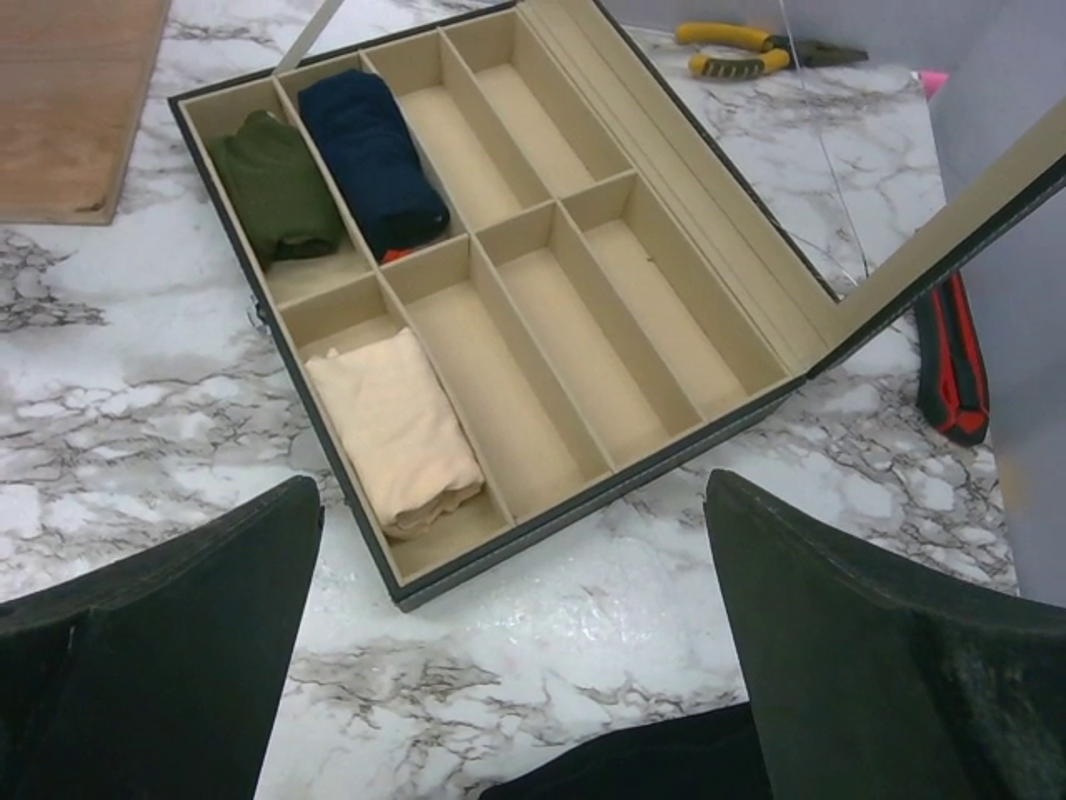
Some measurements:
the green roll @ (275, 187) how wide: 5.3 centimeters
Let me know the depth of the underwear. 38.8 centimeters
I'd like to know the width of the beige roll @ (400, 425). 5.6 centimeters
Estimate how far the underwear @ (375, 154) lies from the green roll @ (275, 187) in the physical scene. 6.1 centimeters
